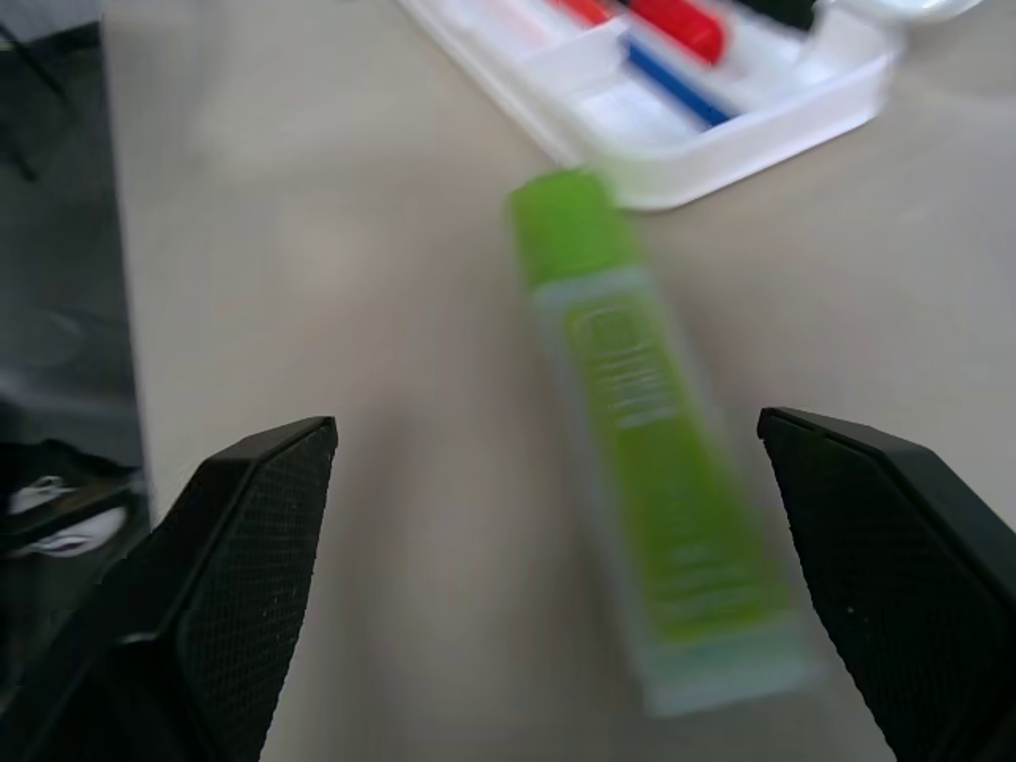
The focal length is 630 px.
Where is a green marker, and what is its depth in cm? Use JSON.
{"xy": [715, 638], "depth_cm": 9.0}
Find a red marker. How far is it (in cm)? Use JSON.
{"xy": [696, 30], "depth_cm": 18.3}
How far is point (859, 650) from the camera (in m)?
0.074
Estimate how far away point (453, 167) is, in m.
0.192
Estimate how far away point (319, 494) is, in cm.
9.6
